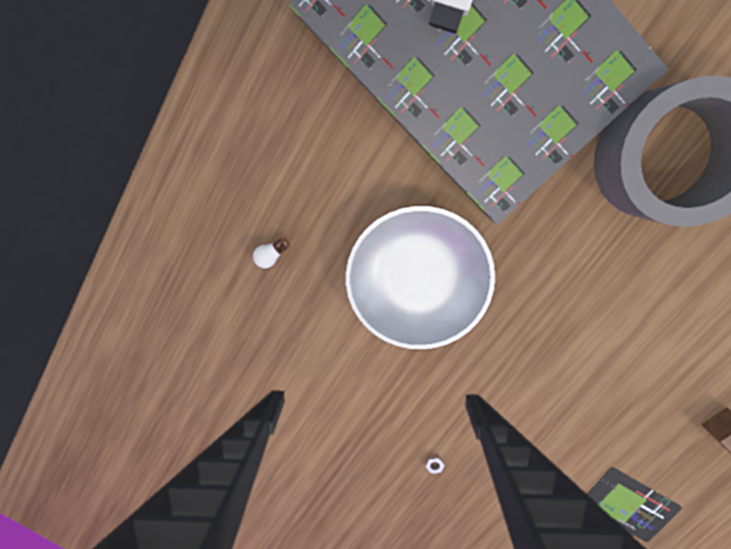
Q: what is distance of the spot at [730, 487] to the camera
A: ~44.0 centimetres
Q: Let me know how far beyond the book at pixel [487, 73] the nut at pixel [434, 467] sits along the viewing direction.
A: ~11.9 centimetres
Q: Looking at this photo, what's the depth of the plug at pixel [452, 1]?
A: ~31.5 centimetres
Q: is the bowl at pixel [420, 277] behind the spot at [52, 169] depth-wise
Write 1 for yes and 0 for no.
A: 0
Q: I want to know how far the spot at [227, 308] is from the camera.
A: ~43.4 centimetres
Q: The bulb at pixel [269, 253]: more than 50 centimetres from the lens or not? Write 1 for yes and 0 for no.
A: 0
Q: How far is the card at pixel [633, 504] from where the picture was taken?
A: ~45.2 centimetres
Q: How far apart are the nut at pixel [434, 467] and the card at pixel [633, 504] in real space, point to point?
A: ~20.4 centimetres
